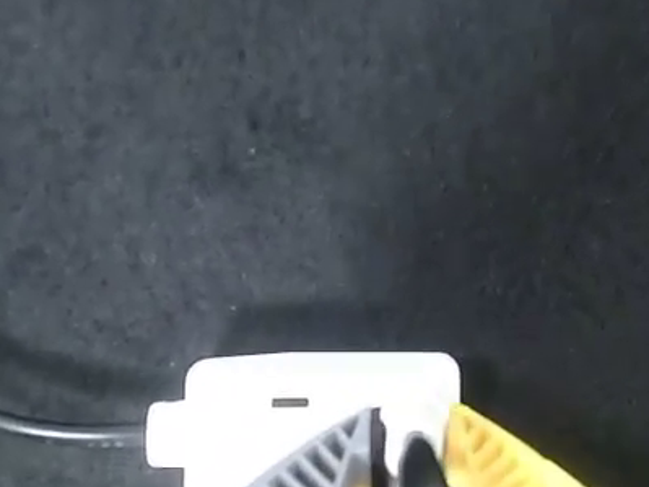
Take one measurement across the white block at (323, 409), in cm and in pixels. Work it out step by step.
True span: about 5.5 cm
Edges: (146, 451), (460, 377)
Apparent span = sqrt((460 - 146)^2 + (451 - 377)^2) = 323 px
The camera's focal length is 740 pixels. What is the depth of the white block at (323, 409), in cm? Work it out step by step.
Distance from the camera = focal length * true span / apparent span = 740 * 5.5 / 323 = 12.6 cm
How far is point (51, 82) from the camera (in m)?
0.111
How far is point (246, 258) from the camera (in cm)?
12.0
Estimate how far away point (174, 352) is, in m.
0.124
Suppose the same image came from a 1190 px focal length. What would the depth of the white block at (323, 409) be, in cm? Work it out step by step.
Distance from the camera = focal length * true span / apparent span = 1190 * 5.5 / 323 = 20.3 cm
